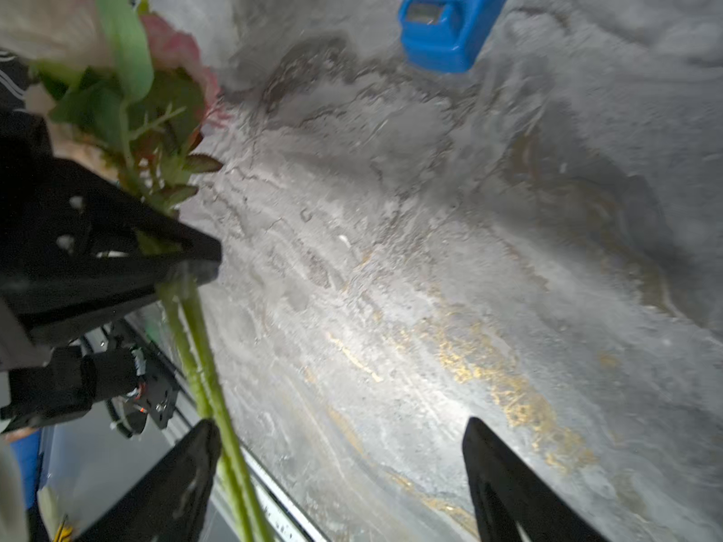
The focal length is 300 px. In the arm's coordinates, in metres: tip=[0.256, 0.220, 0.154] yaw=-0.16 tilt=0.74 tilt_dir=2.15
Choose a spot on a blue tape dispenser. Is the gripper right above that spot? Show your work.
Blue tape dispenser: pixel (446, 29)
Where the gripper would land: (449, 352)
Error right in the picture ≈ 0.011 m
Error up in the picture ≈ 0.193 m
Picture right, in the arm's axes = (cos(yaw), sin(yaw)) = (cos(-0.16), sin(-0.16)) = (0.987, -0.159)
Picture up, in the arm's axes = (-sin(yaw), cos(yaw)) = (0.159, 0.987)
Move = error right × picture right + error up × picture up = 0.011 × (0.987, -0.159) + 0.193 × (0.159, 0.987) = (0.042, 0.189) m
New position = tip + move = (0.256, 0.220) + (0.042, 0.189) = (0.298, 0.409) m
Distance to move = √(0.042² + 0.189²) = 0.194 m
Lined up (within 0.02 m)? 0.194 ≥ 0.02, so no
